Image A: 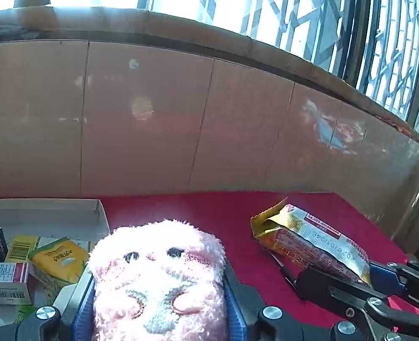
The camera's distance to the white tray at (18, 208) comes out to 27.9 centimetres.
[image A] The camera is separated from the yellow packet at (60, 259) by 19.2 centimetres.
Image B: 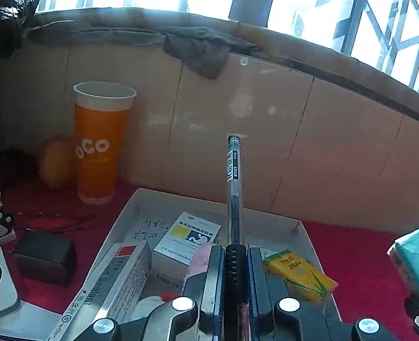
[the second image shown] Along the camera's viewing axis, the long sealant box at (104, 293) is 18.2 centimetres out.
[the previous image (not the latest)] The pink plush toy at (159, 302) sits 7.9 centimetres from the camera.
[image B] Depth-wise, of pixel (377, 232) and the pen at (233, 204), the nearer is the pen at (233, 204).
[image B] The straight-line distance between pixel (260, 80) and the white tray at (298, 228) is 23.0 centimetres.
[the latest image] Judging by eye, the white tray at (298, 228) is 36.8 centimetres from the camera.
